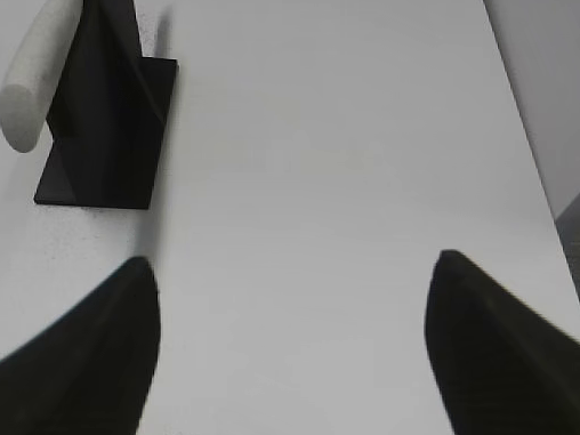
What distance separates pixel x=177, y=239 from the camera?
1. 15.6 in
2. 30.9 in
1. 15.6 in
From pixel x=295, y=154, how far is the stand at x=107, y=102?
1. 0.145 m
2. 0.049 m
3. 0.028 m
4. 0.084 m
1. 0.145 m
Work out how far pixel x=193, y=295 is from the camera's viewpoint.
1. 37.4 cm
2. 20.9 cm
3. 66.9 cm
1. 37.4 cm
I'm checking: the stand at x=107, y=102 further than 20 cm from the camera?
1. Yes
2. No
1. Yes
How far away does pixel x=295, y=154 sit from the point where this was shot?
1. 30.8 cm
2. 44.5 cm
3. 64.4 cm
2. 44.5 cm
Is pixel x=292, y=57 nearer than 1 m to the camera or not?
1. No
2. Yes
2. Yes
